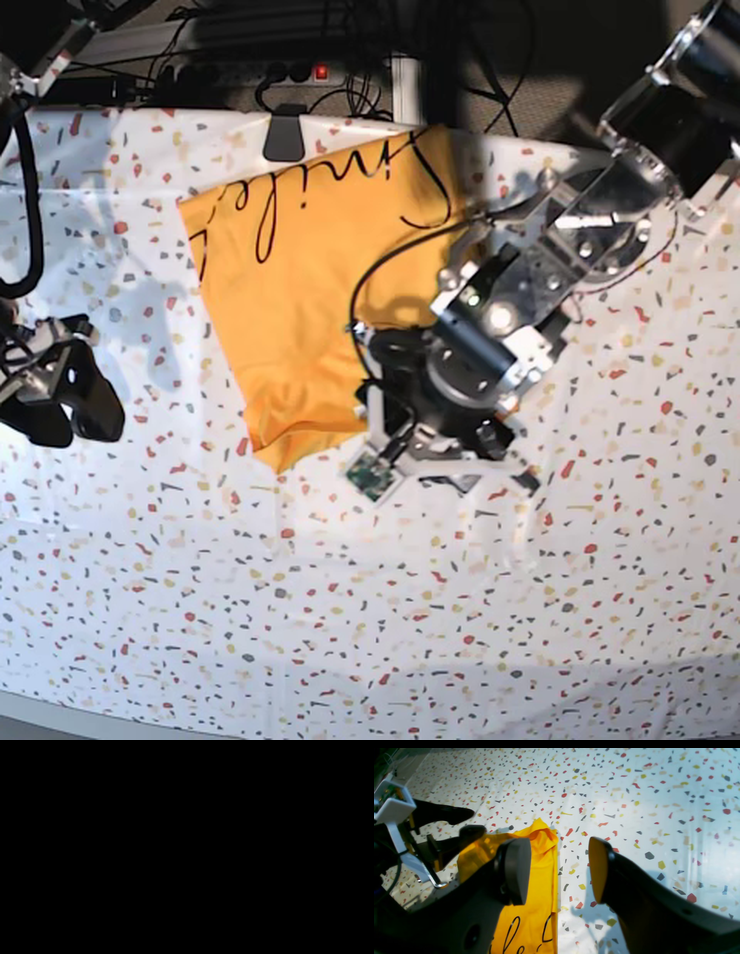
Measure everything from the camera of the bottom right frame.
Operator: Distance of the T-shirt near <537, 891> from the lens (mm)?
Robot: about 292 mm
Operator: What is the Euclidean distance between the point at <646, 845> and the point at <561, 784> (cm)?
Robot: about 23.5 cm
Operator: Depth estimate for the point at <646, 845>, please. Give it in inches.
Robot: about 10.6 in
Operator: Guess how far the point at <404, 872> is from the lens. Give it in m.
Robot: about 0.440 m
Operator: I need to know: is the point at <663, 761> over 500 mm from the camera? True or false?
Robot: false
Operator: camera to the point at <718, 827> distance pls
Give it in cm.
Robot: about 24.4 cm
